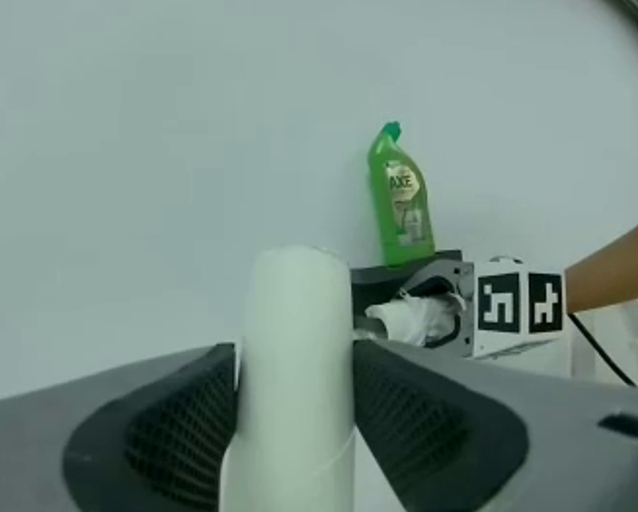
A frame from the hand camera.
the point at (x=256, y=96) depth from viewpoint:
17.4 inches.
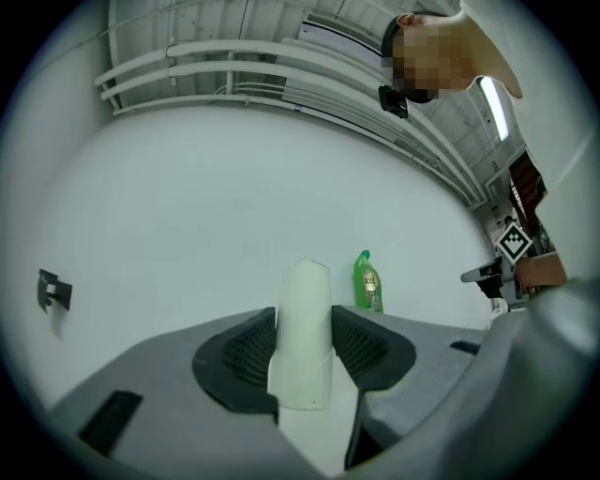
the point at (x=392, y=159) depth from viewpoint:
44.6 inches.
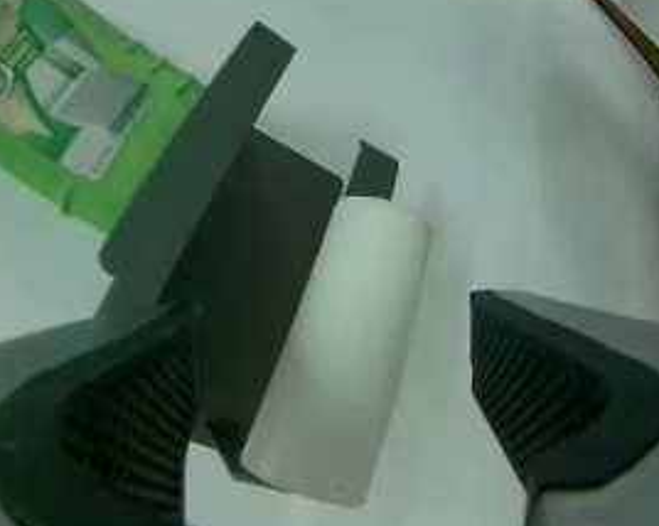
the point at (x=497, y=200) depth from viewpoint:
12.3 inches.
